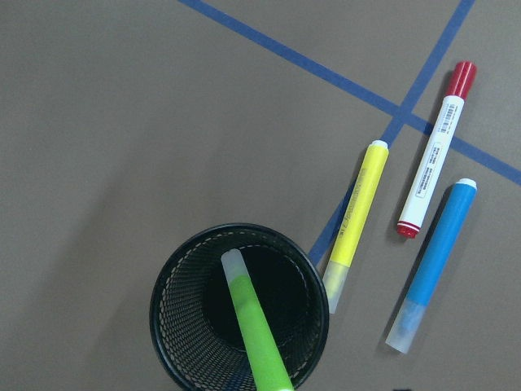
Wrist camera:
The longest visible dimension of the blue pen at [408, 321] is 13.1 cm.
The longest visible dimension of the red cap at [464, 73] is 2.9 cm.
